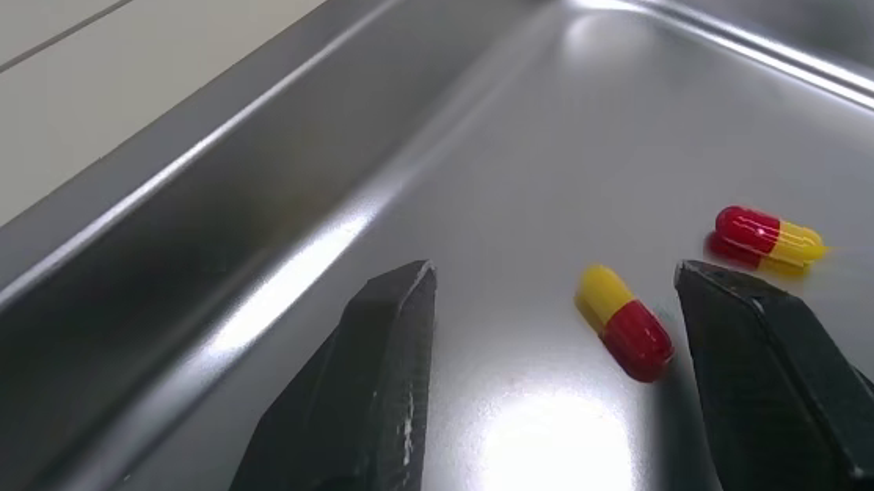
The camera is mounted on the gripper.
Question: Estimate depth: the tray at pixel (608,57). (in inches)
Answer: 5.8 inches.

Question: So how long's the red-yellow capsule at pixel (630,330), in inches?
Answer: 0.8 inches.

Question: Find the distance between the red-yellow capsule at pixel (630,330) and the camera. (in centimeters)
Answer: 10.3 centimeters.

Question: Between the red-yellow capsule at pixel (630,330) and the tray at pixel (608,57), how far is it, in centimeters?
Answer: 7.2 centimeters.

